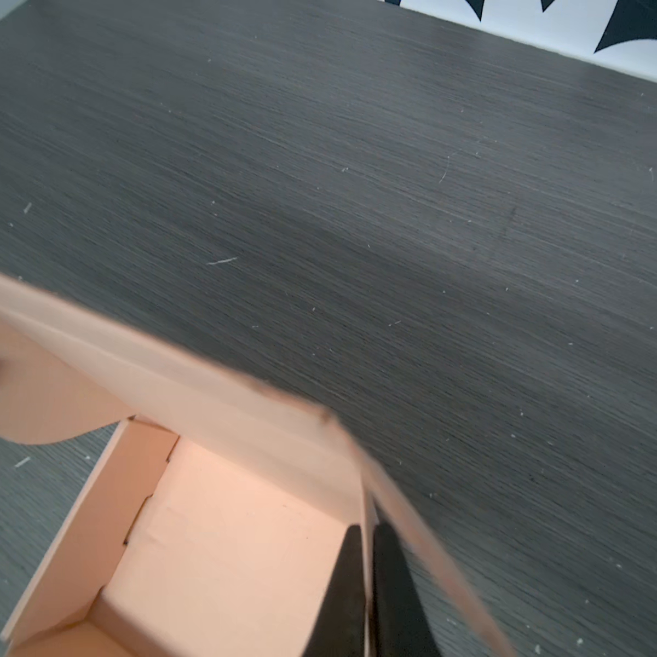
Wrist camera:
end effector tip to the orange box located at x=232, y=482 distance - 152 millimeters.
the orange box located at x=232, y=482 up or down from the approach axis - Down.
